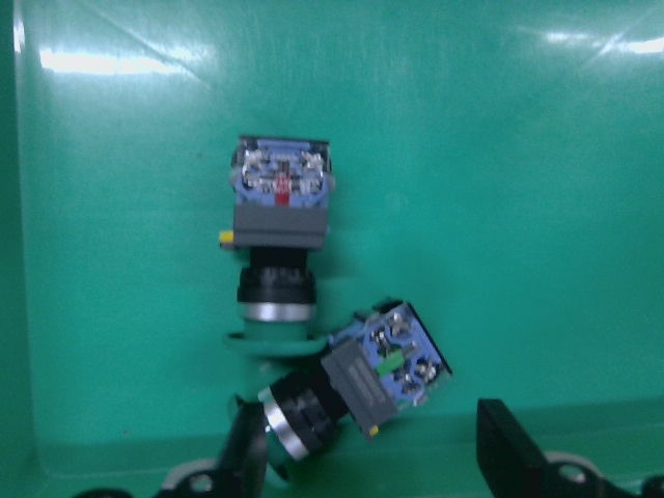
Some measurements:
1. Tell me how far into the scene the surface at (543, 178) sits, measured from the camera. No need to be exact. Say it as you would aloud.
eight inches
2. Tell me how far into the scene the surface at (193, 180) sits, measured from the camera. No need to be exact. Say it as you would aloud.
eight inches
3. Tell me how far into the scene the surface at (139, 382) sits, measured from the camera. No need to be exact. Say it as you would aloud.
eight inches
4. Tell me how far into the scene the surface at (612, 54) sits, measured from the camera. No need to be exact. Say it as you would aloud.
eight inches
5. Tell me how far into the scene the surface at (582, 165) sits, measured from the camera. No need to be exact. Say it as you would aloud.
eight inches
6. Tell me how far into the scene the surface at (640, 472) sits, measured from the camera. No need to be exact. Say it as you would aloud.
eight inches
